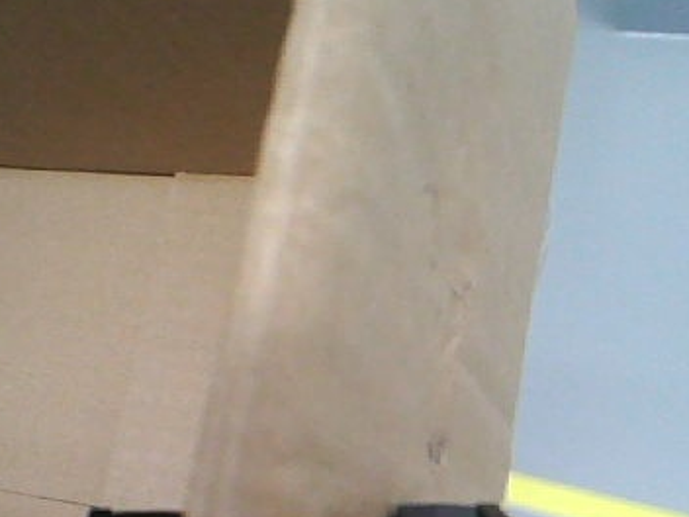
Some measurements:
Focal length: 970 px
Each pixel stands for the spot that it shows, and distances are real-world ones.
**Question:** I'd like to know the distance between the point at (24, 359) and the point at (8, 455).
**Answer:** 1.5 inches

**Question:** What is the true 3D distance from the point at (365, 34) to the point at (28, 196)?
**Answer:** 11.9 inches

**Question:** Out of the point at (38, 179) and the point at (382, 267), which is closer in?
**Answer:** the point at (382, 267)

**Question:** With the point at (365, 34) as zero, what's the depth of the point at (28, 196)?
**Answer:** 10.9 inches

**Question:** I want to know how far the point at (136, 492) is from the camera.
**Answer:** 13.4 inches

**Question:** So how far away from us is the point at (8, 455) in this picture?
**Answer:** 13.9 inches

